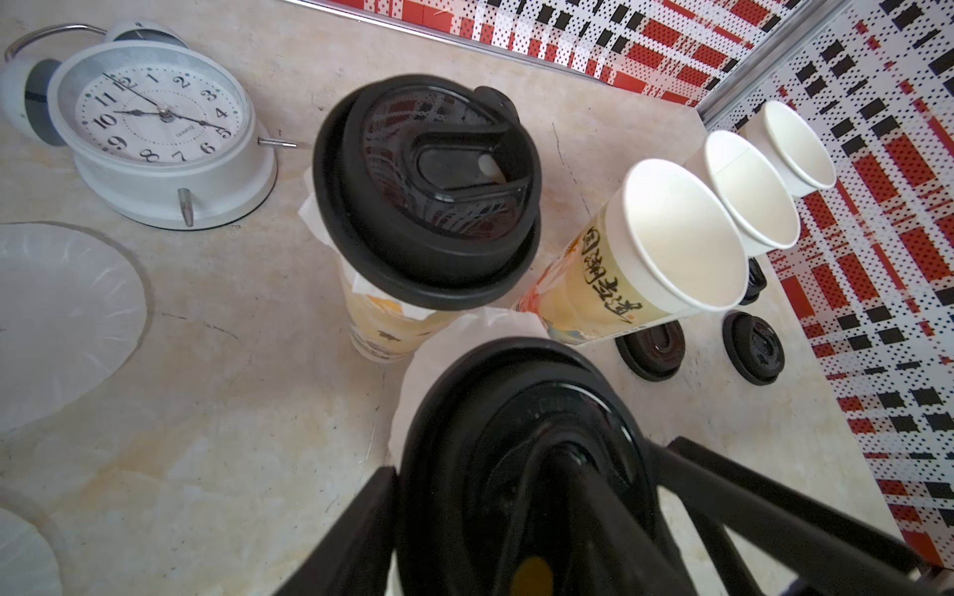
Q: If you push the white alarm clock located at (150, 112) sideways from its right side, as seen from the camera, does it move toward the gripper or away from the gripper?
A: away from the gripper
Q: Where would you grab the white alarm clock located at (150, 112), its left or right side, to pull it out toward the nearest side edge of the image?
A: left
